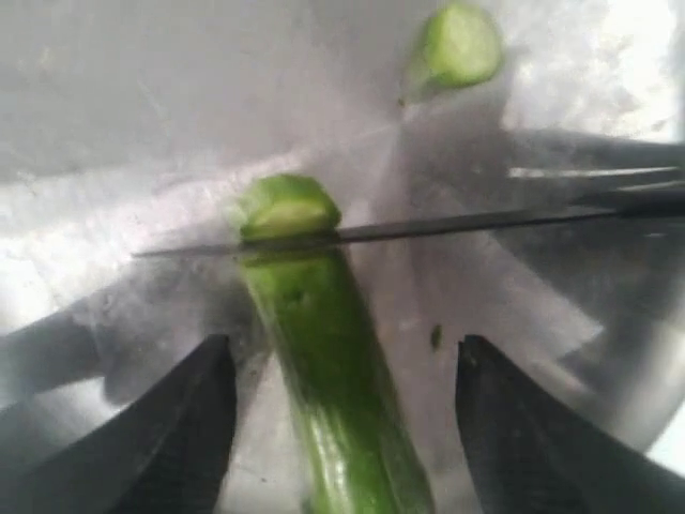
Suppose the knife near (427, 228) was accidentally set down in the short pale-green round near (284, 206)'s spot. To return it, should it go left or right in this view?

right

Suppose a pointer is wrongly resting on the knife near (427, 228) instead of the short pale-green round near (284, 206). To fix it, should it slide right or left in the picture?

left

